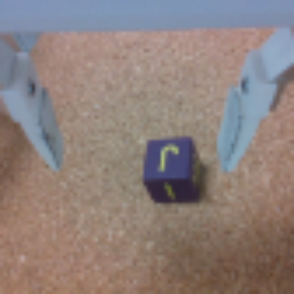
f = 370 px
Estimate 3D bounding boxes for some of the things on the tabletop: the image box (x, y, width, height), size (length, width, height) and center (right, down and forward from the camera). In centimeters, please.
1. purple cube: [144, 136, 56, 67]; [3.7, 3.5, 3.2]; [2.0, 1.8, 27.1] cm

